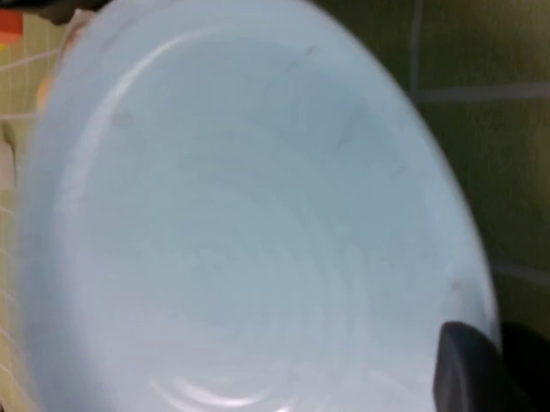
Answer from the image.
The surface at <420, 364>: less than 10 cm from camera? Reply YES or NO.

NO

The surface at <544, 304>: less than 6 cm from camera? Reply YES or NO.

NO

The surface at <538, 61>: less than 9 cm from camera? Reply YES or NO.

NO

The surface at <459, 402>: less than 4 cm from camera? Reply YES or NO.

NO

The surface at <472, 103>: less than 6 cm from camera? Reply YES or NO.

NO

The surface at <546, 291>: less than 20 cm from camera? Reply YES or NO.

YES

